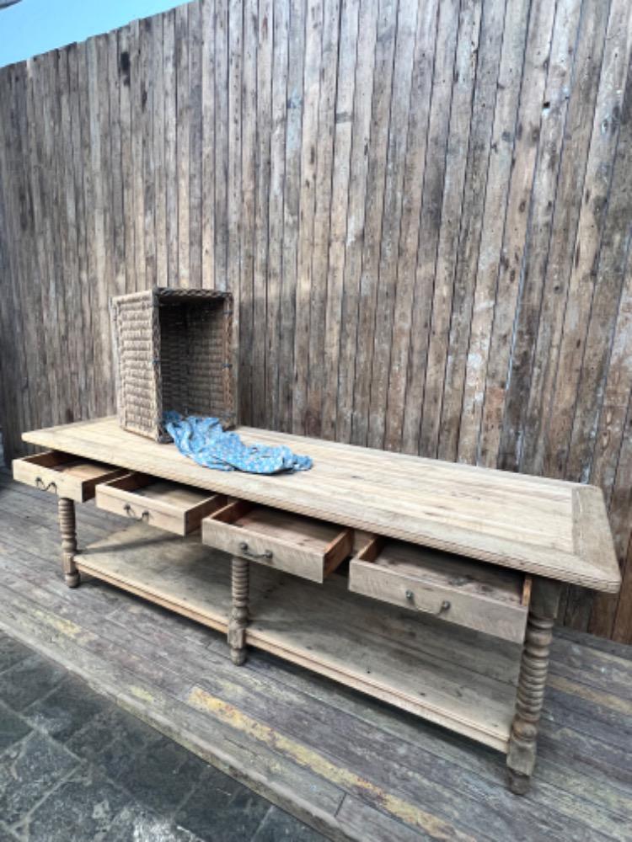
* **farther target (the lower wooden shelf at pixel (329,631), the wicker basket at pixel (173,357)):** wicker basket
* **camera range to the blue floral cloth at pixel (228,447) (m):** 2.63
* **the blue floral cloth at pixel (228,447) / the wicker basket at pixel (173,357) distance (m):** 0.91
